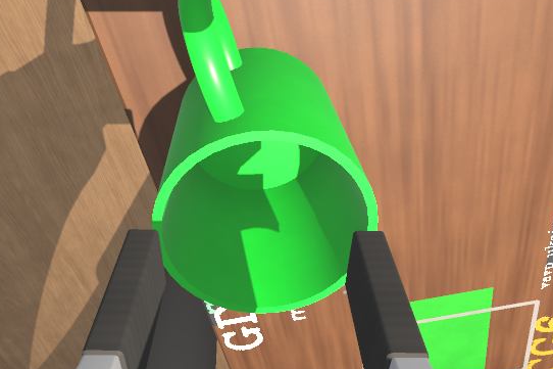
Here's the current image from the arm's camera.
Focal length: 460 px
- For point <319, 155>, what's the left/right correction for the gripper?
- 3.1 centimetres right
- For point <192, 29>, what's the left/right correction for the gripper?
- 1.8 centimetres left
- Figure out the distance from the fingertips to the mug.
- roughly 12.7 centimetres
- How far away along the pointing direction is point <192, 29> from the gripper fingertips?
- roughly 5.2 centimetres
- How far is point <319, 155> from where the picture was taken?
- roughly 22.0 centimetres
